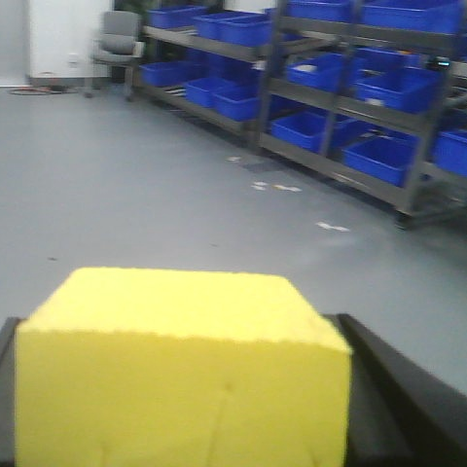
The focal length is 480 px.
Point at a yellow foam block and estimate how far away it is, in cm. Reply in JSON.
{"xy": [179, 388], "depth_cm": 7.3}
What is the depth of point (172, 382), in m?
0.073
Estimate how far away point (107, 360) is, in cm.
7.3
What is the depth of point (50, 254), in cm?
207.9
